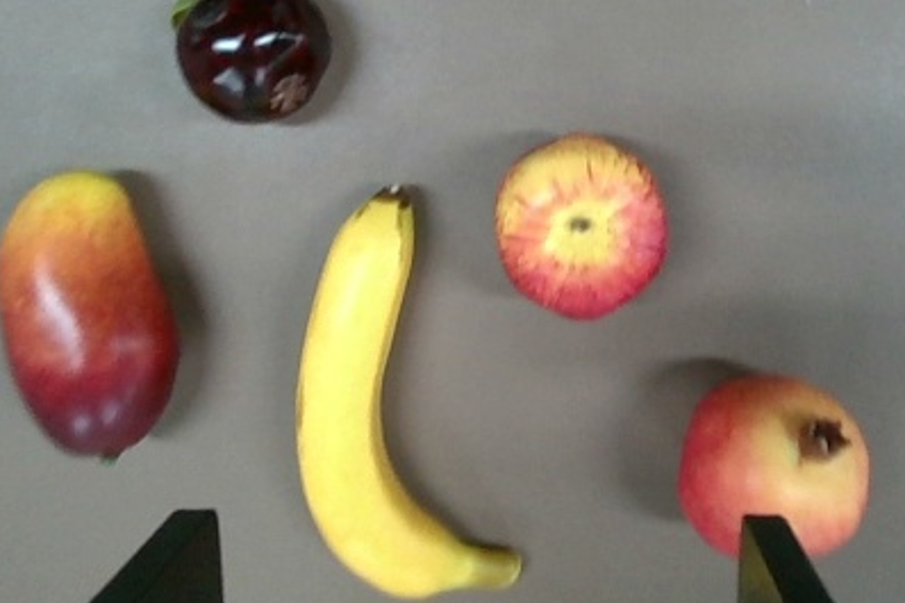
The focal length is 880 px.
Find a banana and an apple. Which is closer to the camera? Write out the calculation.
Banana: pixel (378, 531), depth ≈ 38.4 cm
Apple: pixel (580, 205), depth ≈ 33.4 cm
Compare the depths: 33.4 < 38.4
Closer: apple
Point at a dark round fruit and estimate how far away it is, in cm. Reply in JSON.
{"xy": [251, 46], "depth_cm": 34.2}
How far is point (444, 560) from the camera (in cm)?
39.8
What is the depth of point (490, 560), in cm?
41.0
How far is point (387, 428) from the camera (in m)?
0.415
